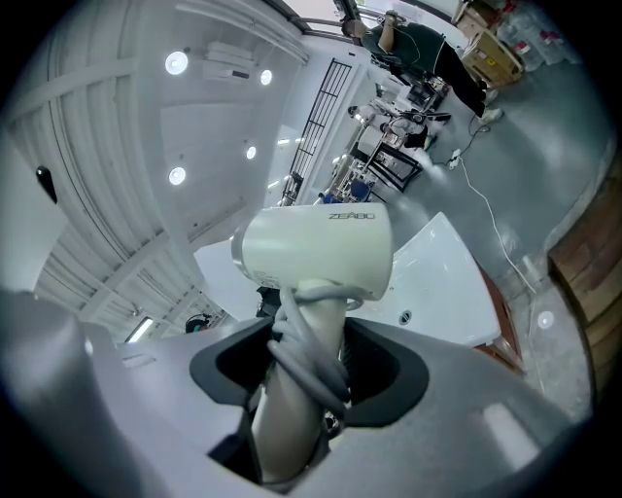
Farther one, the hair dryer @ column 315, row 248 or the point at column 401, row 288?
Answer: point at column 401, row 288
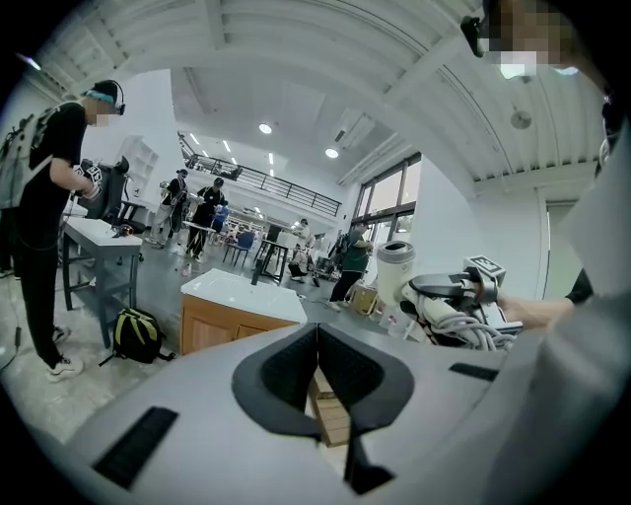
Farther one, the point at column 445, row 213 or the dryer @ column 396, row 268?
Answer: point at column 445, row 213
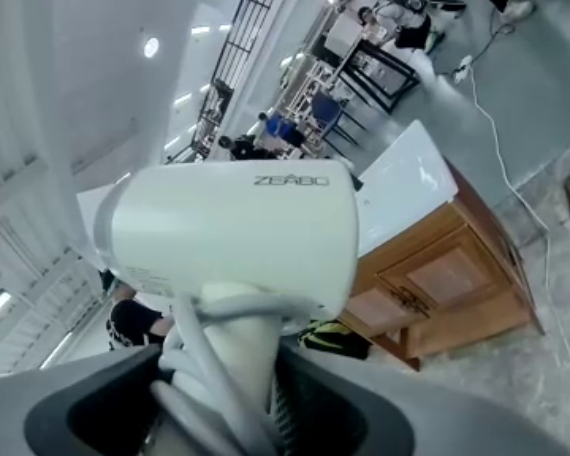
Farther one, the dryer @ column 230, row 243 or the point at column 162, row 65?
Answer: point at column 162, row 65
